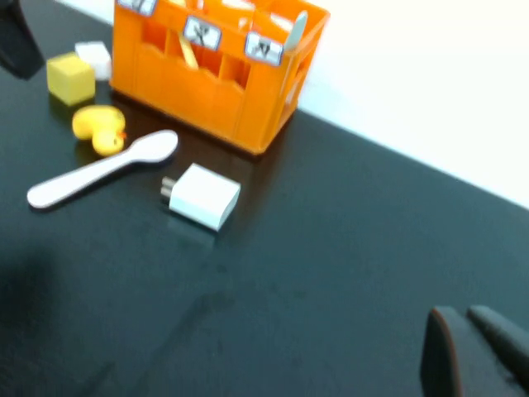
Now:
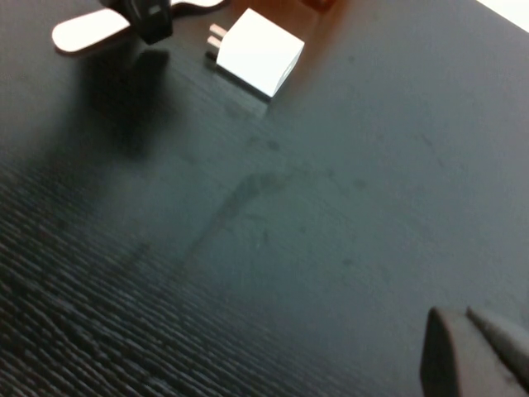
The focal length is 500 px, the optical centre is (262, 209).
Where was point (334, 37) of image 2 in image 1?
[267, 180]
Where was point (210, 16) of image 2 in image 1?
[162, 171]
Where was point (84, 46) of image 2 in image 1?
[54, 201]
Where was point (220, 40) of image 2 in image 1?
[170, 189]
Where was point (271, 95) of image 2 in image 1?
[217, 229]
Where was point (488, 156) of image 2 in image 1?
[407, 263]
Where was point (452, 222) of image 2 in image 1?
[384, 321]
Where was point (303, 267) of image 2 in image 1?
[255, 371]
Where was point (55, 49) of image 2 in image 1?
[29, 207]
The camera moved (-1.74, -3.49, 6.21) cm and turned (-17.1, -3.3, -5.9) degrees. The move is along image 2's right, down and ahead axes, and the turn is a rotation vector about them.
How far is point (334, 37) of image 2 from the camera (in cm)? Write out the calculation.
In image 1: (267, 180)
Lens distortion: small
Corrected for the turn = (267, 180) rotated by (17.1, 3.3, 5.9) degrees = (309, 25)
Parallax in x = 309 - 334 = -25 px
Pixels from centre = 309 - 262 = 47 px
Depth = (focal length · move right - pixels from centre · move ahead) / parallax = (500 · (-1.74) - 47 · 6.21) / (-25) = (-870 - 291.87) / (-25) = -1161.87 / (-25) = 46.5 cm
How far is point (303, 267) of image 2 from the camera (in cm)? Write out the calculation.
In image 1: (255, 371)
Lens distortion: small
Corrected for the turn = (255, 371) rotated by (17.1, 3.3, 5.9) degrees = (275, 217)
Parallax in y = 217 - 267 = -50 px
Pixels from centre = 217 - 209 = 8 px
Depth = (focal length · move down - pixels from centre · move ahead) / parallax = (500 · (-3.49) - 8 · 6.21) / (-50) = (-1745 - 49.68) / (-50) = -1794.68 / (-50) = 35.9 cm
